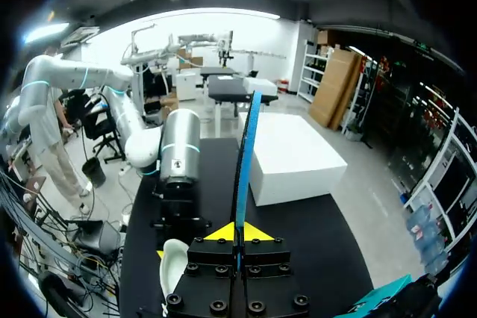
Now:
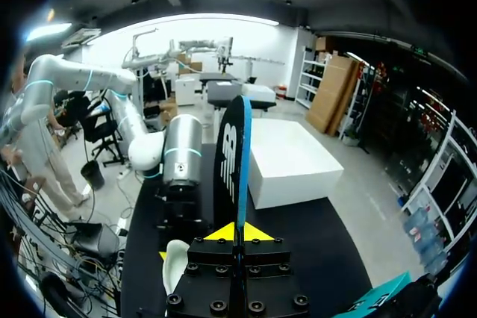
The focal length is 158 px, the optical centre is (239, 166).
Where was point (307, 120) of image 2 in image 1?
[309, 114]
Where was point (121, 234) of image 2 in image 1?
[122, 230]
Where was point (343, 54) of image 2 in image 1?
[345, 48]
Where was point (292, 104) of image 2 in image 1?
[295, 98]
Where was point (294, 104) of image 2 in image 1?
[296, 98]
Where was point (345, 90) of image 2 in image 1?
[347, 84]
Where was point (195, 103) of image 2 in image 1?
[196, 97]
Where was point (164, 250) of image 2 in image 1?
[161, 249]
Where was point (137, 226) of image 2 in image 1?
[135, 224]
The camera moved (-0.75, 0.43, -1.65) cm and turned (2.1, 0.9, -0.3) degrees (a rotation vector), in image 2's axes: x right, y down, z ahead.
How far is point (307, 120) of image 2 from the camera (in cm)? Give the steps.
Same point in image 1: (309, 114)
Lens distortion: too large to triangulate
Estimated depth ≈ 337.8 cm
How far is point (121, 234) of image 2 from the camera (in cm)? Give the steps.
Same point in image 1: (122, 230)
Lens distortion: too large to triangulate
Estimated depth ≈ 95.0 cm
